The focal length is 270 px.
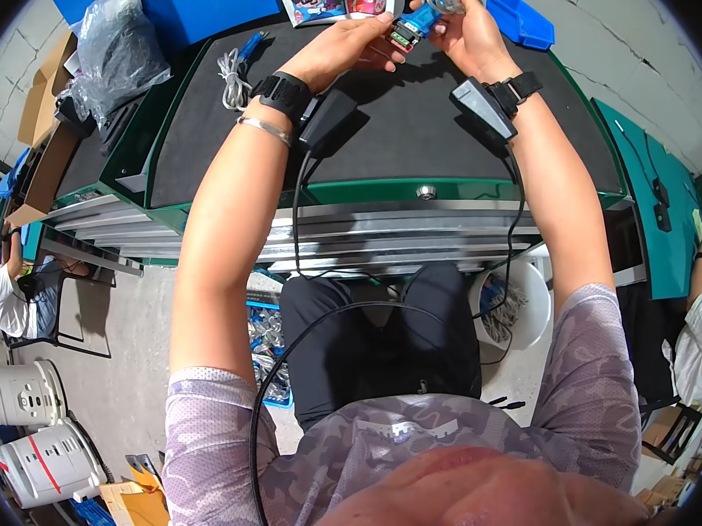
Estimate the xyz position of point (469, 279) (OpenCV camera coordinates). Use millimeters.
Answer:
(442, 61, 942)

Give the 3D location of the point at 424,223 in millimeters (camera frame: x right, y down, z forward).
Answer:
(113, -61, 403)

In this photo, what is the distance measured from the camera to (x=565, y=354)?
183 millimetres

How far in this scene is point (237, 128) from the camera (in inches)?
8.03

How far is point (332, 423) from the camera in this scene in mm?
261

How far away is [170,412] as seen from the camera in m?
0.15

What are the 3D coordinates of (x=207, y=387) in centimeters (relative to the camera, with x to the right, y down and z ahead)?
(-10.6, 9.3, 16.5)

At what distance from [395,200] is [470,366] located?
0.36 metres

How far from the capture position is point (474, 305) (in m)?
0.77

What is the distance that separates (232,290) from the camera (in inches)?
8.79

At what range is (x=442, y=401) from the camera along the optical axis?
0.29 meters

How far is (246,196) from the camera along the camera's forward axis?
20.6 centimetres

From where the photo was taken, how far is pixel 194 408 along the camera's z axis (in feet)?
0.50
